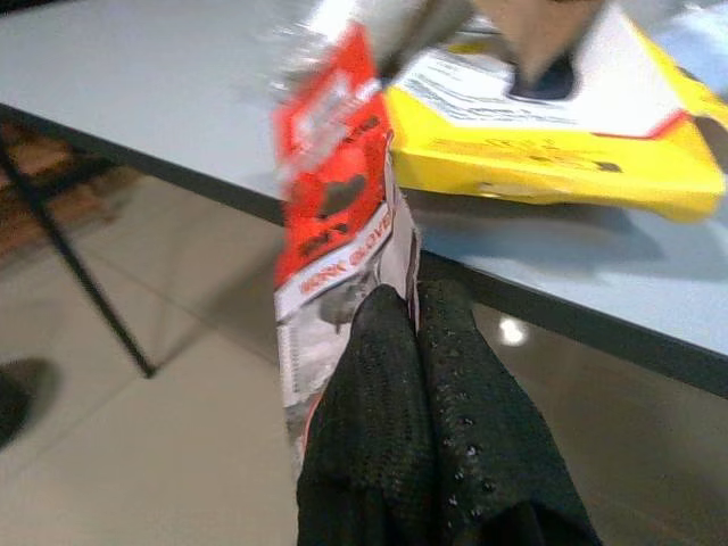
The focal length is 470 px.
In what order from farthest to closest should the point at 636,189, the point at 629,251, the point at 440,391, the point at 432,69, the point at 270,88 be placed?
the point at 270,88, the point at 432,69, the point at 629,251, the point at 636,189, the point at 440,391

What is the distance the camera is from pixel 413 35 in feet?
0.847

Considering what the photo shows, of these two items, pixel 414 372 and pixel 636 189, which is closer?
pixel 414 372

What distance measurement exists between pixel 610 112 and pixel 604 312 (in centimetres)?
7.7

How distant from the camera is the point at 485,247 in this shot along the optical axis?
0.532 ft

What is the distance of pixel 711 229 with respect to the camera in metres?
0.160

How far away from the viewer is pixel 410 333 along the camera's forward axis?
0.245ft

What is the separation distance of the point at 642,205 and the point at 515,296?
4.6 centimetres

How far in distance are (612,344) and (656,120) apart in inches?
2.88

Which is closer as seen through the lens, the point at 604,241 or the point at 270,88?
the point at 604,241

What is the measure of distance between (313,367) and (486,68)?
16.5 cm

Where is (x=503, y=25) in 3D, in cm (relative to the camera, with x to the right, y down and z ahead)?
(6.6, -11.8, 21.9)

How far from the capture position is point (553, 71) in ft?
0.654

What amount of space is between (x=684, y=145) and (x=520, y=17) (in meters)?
0.117

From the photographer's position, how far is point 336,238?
136 millimetres

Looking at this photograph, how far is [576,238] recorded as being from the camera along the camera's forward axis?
16.3 centimetres

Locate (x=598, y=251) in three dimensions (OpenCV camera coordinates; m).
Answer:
(0.080, -0.007, 0.157)

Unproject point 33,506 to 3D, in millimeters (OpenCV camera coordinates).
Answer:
(-603, 425, 843)

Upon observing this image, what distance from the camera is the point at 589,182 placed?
12.5cm

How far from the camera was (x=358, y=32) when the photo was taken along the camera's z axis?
0.527 feet

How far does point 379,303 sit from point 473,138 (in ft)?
0.283

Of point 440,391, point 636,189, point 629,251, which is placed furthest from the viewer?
point 629,251

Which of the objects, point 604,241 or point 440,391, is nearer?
point 440,391
